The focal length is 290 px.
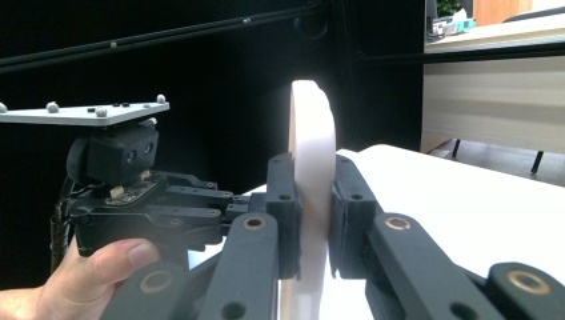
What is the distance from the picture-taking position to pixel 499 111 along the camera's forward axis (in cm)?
130.1

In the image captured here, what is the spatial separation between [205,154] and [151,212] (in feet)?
3.786

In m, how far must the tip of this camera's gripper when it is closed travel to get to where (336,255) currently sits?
0.036

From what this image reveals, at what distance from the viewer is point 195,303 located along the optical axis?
57mm

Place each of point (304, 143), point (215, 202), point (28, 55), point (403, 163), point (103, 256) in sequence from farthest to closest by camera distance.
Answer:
point (28, 55)
point (403, 163)
point (215, 202)
point (103, 256)
point (304, 143)

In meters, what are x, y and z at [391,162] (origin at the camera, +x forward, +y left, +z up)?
(0.554, -0.211, -0.003)

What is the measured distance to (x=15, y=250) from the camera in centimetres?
101.0

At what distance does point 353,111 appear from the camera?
150.9cm

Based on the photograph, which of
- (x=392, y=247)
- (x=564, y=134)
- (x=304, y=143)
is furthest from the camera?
(x=564, y=134)

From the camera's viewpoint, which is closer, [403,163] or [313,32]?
[403,163]

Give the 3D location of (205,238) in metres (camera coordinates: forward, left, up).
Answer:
(0.167, 0.044, -0.045)

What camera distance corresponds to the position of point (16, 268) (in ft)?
3.365

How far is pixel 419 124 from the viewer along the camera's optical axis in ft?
4.161

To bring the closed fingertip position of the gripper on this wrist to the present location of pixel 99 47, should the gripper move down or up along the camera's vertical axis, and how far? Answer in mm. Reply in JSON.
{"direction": "up", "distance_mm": 401}

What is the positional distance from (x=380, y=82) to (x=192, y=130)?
88.8 centimetres

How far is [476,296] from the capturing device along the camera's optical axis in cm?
4.7

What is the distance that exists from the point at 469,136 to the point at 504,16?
10.487ft

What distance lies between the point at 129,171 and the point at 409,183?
0.380 meters

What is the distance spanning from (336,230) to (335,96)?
155.9 cm

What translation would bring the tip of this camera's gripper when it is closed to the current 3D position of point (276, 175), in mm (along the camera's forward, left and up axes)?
(-23, 11, 4)

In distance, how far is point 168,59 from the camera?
1126 mm

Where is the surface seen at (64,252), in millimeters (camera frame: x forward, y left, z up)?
(178, 135, -57)

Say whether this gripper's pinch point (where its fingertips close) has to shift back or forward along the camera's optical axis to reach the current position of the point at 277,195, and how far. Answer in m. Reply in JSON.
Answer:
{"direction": "back", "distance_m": 0.034}

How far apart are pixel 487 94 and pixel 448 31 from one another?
51.5 cm

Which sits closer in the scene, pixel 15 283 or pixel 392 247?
pixel 392 247

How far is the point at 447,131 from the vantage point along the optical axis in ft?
5.113
